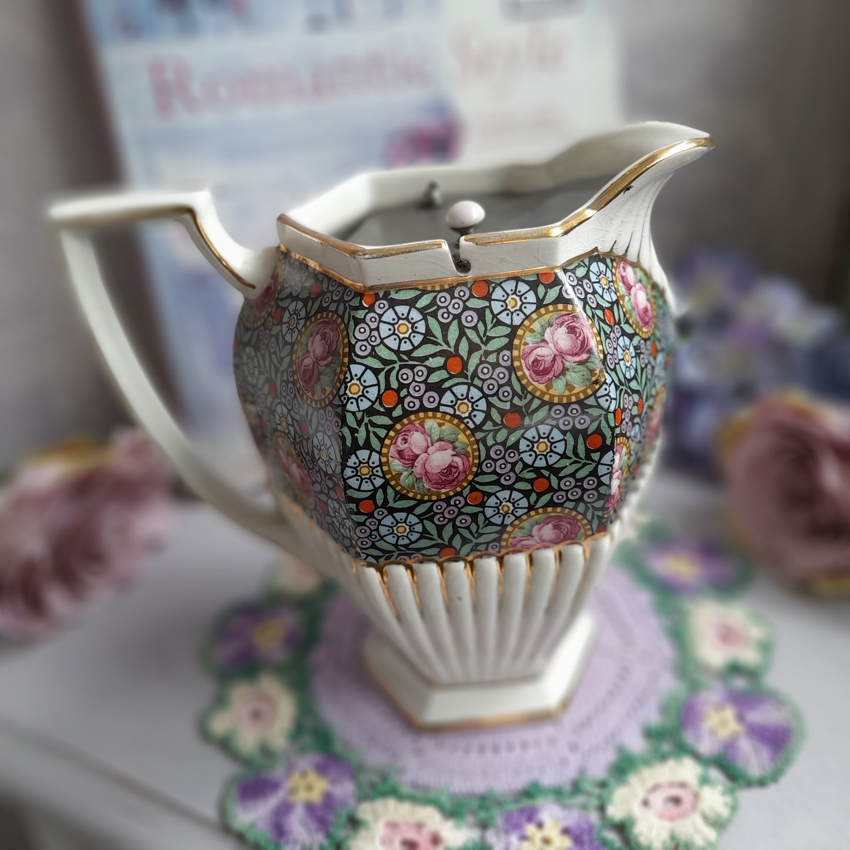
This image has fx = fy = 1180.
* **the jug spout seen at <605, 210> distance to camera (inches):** 13
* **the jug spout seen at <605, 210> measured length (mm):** 77
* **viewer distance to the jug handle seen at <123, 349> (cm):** 40
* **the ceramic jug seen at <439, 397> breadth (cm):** 16
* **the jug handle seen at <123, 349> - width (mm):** 62
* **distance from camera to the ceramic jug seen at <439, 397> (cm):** 32
